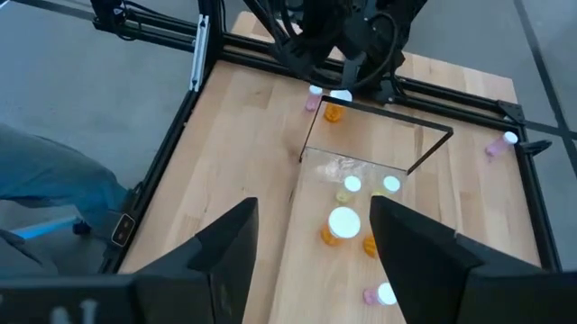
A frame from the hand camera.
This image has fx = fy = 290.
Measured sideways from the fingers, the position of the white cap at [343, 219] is 6.8 cm right.
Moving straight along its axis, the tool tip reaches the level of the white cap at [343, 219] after 26.0 cm.
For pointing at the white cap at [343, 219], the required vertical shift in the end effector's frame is down.
